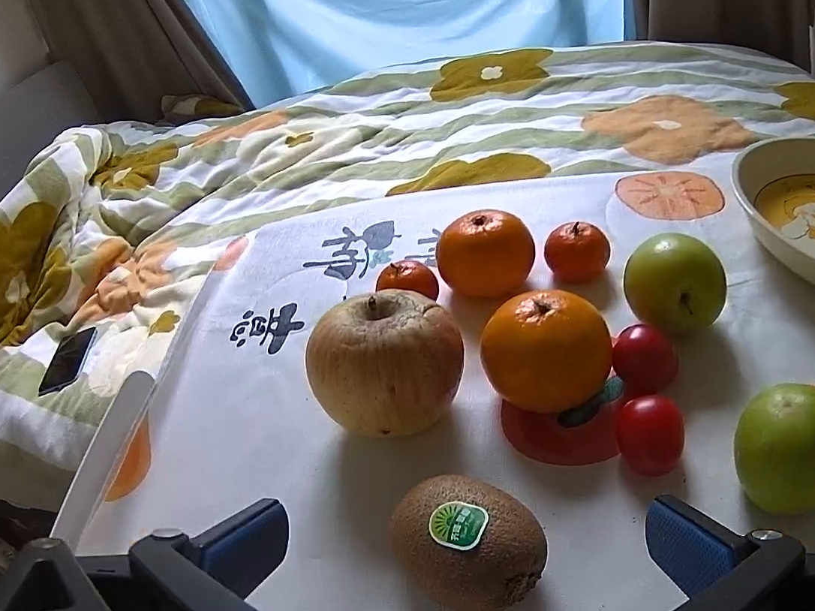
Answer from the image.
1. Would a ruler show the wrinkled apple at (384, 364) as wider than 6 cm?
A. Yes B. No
A
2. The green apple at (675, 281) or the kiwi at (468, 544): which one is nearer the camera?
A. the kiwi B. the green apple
A
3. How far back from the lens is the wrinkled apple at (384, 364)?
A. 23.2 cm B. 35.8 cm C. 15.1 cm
A
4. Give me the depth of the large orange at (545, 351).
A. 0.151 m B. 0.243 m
B
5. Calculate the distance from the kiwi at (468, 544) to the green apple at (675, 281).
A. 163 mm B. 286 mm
A
